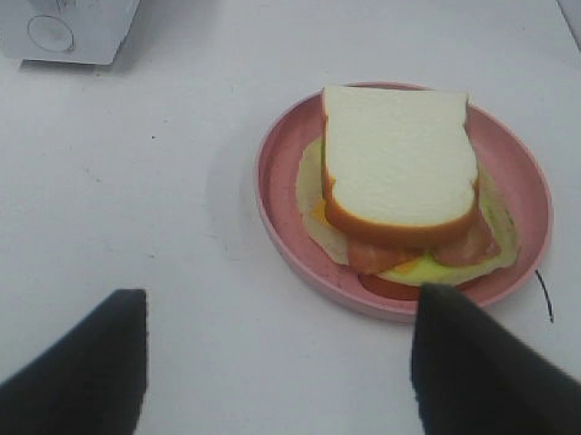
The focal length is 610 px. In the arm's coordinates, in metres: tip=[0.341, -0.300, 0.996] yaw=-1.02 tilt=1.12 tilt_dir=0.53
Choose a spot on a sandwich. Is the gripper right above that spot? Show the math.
Sandwich: at (398, 174)
Going straight down, the gripper lands: below the picture
Gap right in the picture ≈ 0.093 m
Gap up in the picture ≈ 0.212 m
Picture right, in the arm's axes = (cos(yaw), sin(yaw)) = (cos(-1.02), sin(-1.02)) = (0.523, -0.852)
Picture up, in the arm's axes = (-sin(yaw), cos(yaw)) = (0.852, 0.523)
Move = gap right · picture right + gap up · picture up = 0.093 · (0.523, -0.852) + 0.212 · (0.852, 0.523) = (0.229, 0.032) m
New position = tip + move = (0.341, -0.300) + (0.229, 0.032) = (0.570, -0.268) m
Length of the move = √(0.229² + 0.032²) = 0.231 m
Lined up (within 0.02 m)? 0.231 ≥ 0.02, so no
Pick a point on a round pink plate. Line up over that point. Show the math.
Round pink plate: at (282, 163)
Going straight down, the gripper lands: below the picture
Gap right in the picture ≈ 0.019 m
Gap up in the picture ≈ 0.253 m
Picture right, in the arm's axes = (cos(yaw), sin(yaw)) = (cos(-1.02), sin(-1.02)) = (0.523, -0.852)
Picture up, in the arm's axes = (-sin(yaw), cos(yaw)) = (0.852, 0.523)
Move = gap right · picture right + gap up · picture up = 0.019 · (0.523, -0.852) + 0.253 · (0.852, 0.523) = (0.225, 0.116) m
New position = tip + move = (0.341, -0.300) + (0.225, 0.116) = (0.566, -0.184) m
Length of the move = √(0.225² + 0.116²) = 0.253 m
Lined up before the move (within 0.02 m)? 0.253 ≥ 0.02, so no
